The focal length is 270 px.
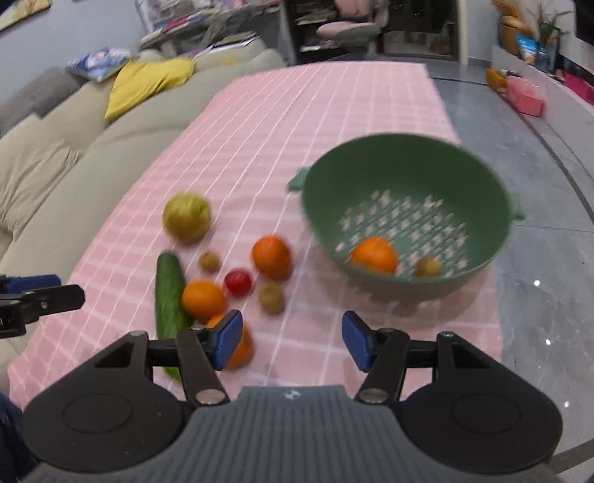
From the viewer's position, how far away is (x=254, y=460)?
38 mm

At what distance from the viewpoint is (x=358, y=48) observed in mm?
1950

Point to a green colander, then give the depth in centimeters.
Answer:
[408,167], 31.7 centimeters

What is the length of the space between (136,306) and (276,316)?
19.4 cm

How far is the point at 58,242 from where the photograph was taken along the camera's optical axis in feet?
1.602

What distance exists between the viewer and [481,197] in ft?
0.803

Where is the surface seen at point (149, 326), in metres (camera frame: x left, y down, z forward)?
(0.174, 0.095, 0.297)

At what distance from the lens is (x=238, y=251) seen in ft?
1.126

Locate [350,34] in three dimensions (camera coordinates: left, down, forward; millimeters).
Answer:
(-429, -1590, 1584)

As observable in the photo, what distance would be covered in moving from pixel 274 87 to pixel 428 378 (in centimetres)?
83.0

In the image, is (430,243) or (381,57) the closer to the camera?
(430,243)

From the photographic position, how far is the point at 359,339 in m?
0.097

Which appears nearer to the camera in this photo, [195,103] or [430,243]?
[430,243]

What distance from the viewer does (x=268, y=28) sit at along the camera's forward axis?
210.0 centimetres

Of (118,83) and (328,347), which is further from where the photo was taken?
(118,83)

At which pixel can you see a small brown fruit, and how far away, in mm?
(428, 266), 244 mm

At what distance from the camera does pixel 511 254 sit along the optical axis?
0.688m

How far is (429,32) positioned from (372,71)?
3.535 meters

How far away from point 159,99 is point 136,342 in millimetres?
1241
